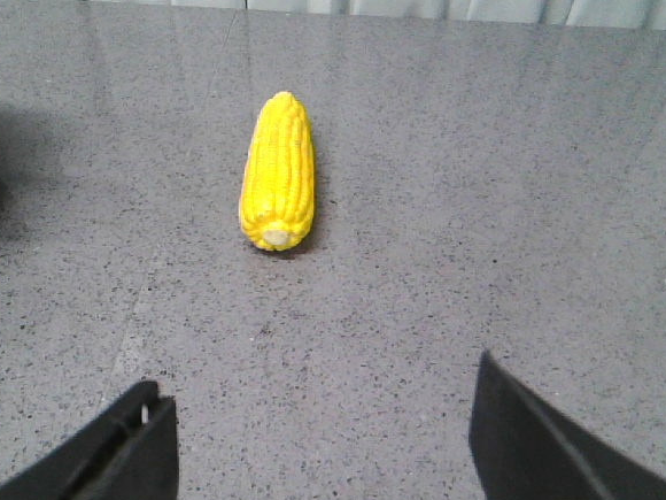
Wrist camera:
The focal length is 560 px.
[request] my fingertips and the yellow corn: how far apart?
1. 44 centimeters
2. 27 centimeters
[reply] 2
